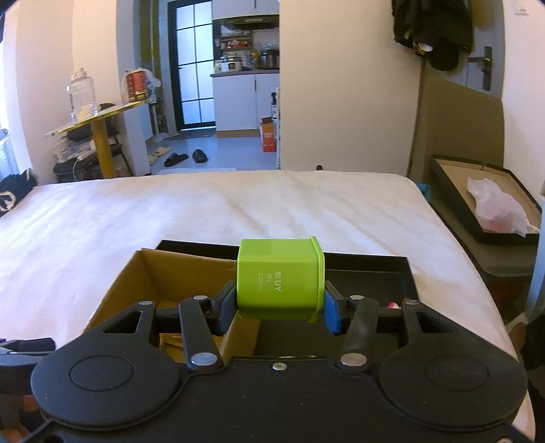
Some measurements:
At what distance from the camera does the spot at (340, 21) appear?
1106mm
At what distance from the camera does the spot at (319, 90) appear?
1376mm
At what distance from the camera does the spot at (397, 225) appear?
496mm
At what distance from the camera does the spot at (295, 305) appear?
117mm
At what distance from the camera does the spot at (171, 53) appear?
2473mm
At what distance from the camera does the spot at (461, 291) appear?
330mm
